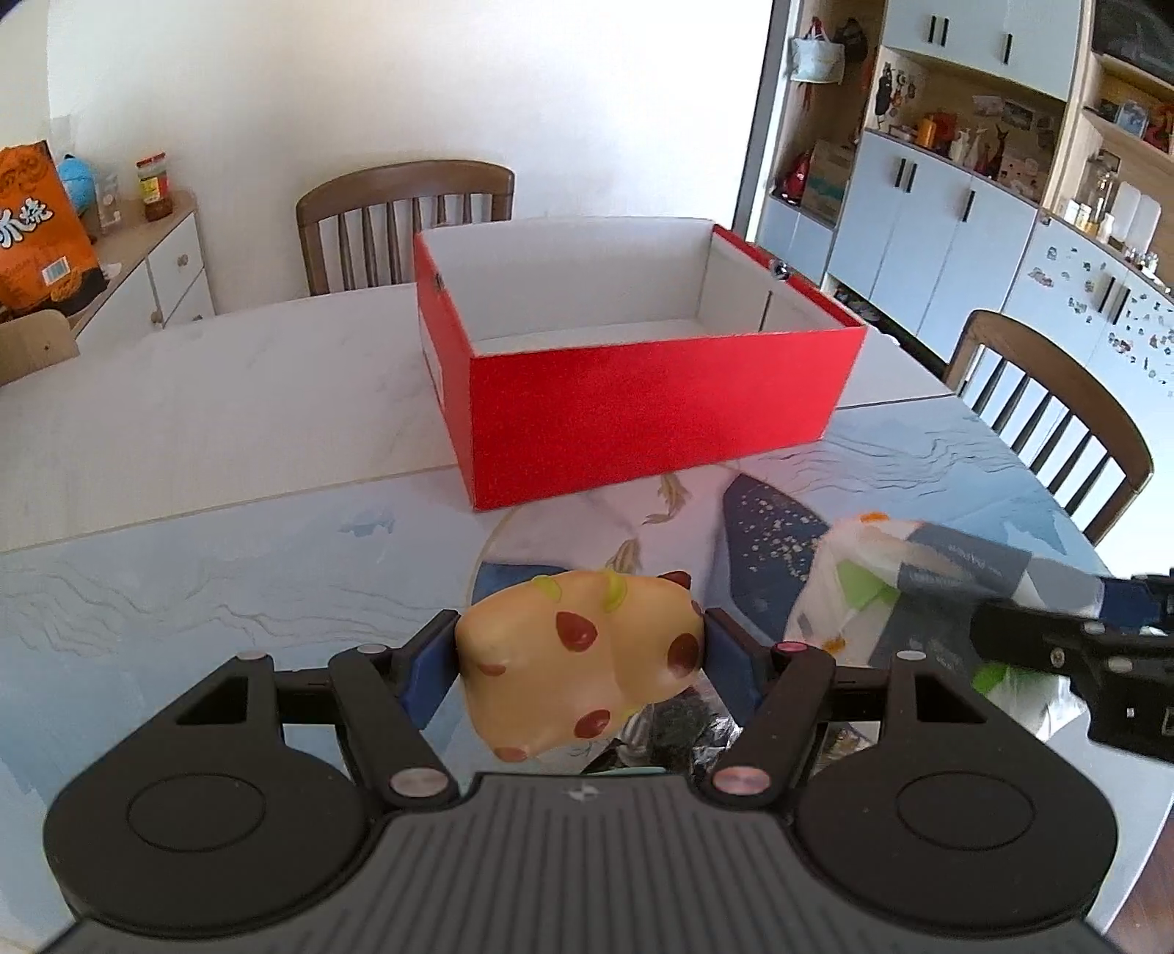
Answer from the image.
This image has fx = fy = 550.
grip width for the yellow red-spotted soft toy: 1.7 in
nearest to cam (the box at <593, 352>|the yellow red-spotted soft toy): the yellow red-spotted soft toy
